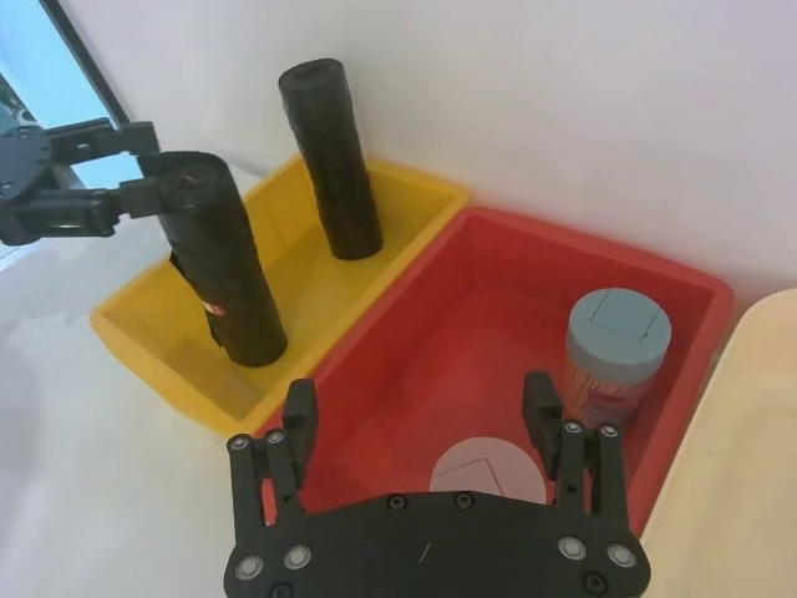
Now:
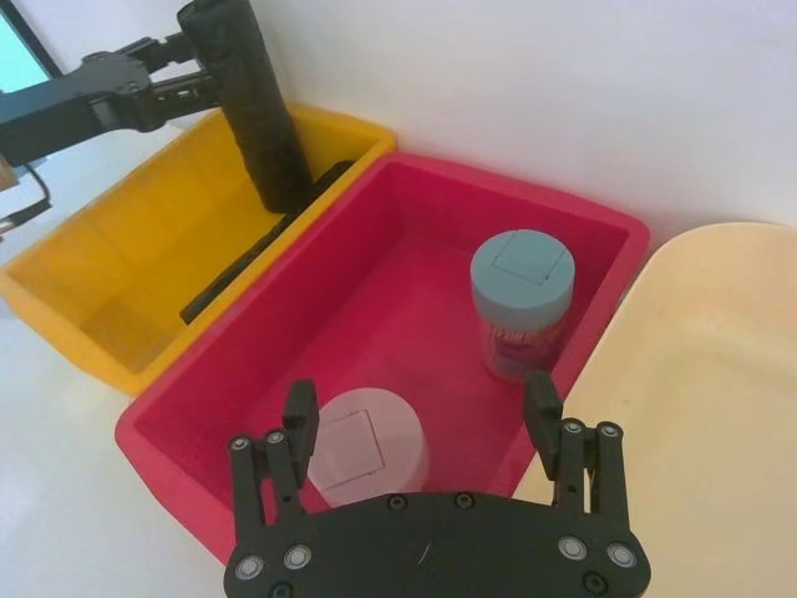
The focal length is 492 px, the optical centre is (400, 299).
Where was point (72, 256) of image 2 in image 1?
[159, 299]
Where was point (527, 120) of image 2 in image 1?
[608, 183]
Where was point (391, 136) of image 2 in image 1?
[466, 191]
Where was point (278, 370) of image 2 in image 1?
[362, 415]
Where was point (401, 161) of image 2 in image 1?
[482, 215]
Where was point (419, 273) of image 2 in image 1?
[491, 322]
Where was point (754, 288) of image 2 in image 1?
out of view
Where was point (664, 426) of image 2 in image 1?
[752, 481]
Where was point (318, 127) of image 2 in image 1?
[391, 181]
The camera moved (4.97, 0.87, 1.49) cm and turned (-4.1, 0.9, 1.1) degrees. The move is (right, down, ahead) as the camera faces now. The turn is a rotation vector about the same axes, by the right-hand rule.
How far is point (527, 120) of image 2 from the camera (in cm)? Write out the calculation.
Match in image 1: (608, 183)
Lens distortion: small
Corrected for the turn = (608, 183) rotated by (4.1, -0.9, -1.1) degrees = (600, 142)
Shift in x = 600 - 527 = 73 px
Pixels from centre = 600 - 400 = 200 px
Depth = (focal length * move right - pixels from centre * move ahead) / shift = (492 * 4.97 - 200 * 1.49) / 73 = (2445.24 - 298) / 73 = 2147.24 / 73 = 29.4 cm
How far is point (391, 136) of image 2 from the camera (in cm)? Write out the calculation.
Match in image 1: (466, 191)
Lens distortion: small
Corrected for the turn = (466, 191) rotated by (4.1, -0.9, -1.1) degrees = (457, 152)
Shift in x = 457 - 391 = 66 px
Pixels from centre = 457 - 400 = 57 px
Depth = (focal length * move right - pixels from centre * move ahead) / shift = (492 * 4.97 - 57 * 1.49) / 66 = (2445.24 - 84.93) / 66 = 2360.31 / 66 = 35.8 cm
